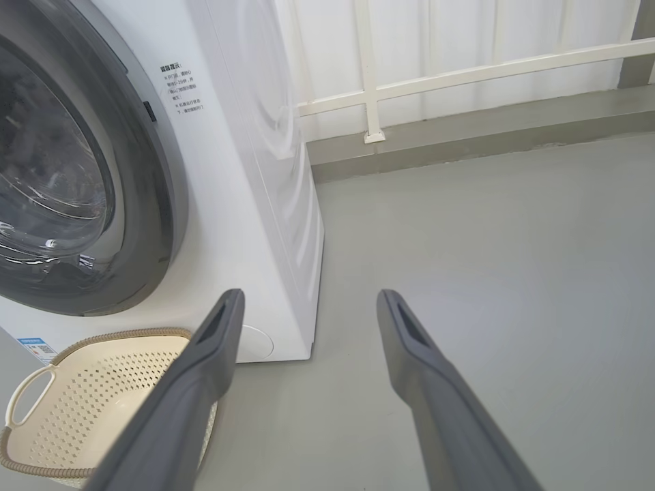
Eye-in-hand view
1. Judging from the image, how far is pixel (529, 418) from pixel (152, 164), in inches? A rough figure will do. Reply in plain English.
The Euclidean distance from pixel (529, 418) to pixel (152, 164) measures 21 in.
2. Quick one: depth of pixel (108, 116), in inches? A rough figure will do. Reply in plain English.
The camera sees pixel (108, 116) at a depth of 11 in.
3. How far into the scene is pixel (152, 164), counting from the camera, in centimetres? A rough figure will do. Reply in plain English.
The estimated depth of pixel (152, 164) from the camera is 30 cm.
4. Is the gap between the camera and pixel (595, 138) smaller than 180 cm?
Yes.
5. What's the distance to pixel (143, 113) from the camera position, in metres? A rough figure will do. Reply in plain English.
The camera sees pixel (143, 113) at a depth of 0.29 m.
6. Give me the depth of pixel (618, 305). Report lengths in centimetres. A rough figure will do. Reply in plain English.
Pixel (618, 305) sits 54 cm from the camera.
